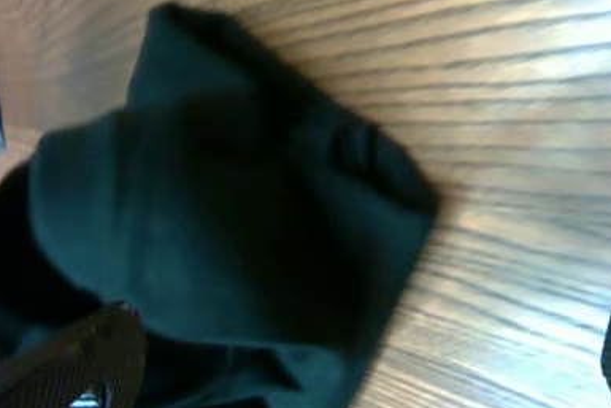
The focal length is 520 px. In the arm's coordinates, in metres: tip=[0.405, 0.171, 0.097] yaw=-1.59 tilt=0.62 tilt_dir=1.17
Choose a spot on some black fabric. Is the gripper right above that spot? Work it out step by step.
Black fabric: at (267, 170)
Going straight down, the gripper lands at: (539, 189)
Offset right in the image: about -0.089 m
Offset up in the image: about 0.003 m
Image right, in the arm's axes = (cos(yaw), sin(yaw)) = (cos(-1.59), sin(-1.59)) = (-0.019, -1.000)
Image up, in the arm's axes = (-sin(yaw), cos(yaw)) = (1.000, -0.019)
Move = offset right * image right + offset up * image up = -0.089 * (-0.019, -1.000) + 0.003 * (1.000, -0.019) = (0.005, 0.089) m
New position = tip + move = (0.405, 0.171) + (0.005, 0.089) = (0.410, 0.260) m
Distance to move = sqrt(0.005^2 + 0.089^2) = 0.089 m
Lined up (within 0.02 m)? 0.089 >= 0.02, so no
